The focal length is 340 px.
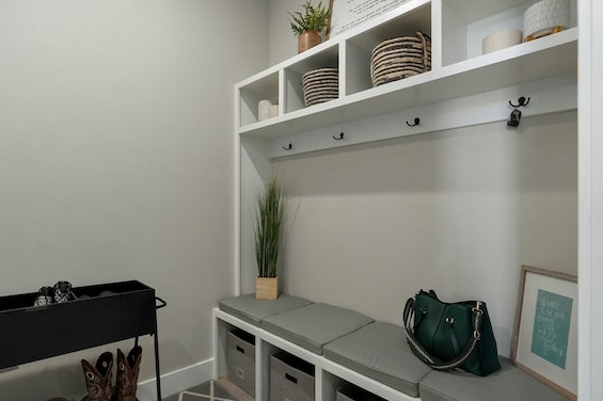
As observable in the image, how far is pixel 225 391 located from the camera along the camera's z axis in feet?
6.34

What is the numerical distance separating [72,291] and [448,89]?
67.7 inches

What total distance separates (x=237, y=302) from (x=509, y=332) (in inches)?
54.6

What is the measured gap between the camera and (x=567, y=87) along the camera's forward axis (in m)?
1.16

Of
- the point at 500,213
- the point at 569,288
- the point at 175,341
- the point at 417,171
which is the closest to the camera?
the point at 569,288

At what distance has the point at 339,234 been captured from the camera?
1.92 metres

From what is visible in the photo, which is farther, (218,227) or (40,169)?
(218,227)

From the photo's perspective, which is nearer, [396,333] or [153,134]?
[396,333]

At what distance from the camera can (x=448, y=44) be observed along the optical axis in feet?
4.26

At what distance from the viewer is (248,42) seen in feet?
7.51

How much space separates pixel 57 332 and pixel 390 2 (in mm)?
1969

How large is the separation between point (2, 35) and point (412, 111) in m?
1.80

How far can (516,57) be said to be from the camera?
41.5 inches

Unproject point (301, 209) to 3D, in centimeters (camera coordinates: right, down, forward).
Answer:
(0, 6, 215)

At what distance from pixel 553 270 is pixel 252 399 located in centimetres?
157

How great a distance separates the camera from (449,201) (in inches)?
58.3

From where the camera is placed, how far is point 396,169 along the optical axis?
66.1 inches

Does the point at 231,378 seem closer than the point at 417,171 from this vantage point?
No

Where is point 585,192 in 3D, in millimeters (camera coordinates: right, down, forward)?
(577, -16, 687)

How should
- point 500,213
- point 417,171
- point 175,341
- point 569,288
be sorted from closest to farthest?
point 569,288 < point 500,213 < point 417,171 < point 175,341

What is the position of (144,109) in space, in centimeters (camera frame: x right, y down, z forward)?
(-84, -49, 183)

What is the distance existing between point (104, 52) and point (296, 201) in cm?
129

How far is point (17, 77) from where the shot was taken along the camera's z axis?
147 cm
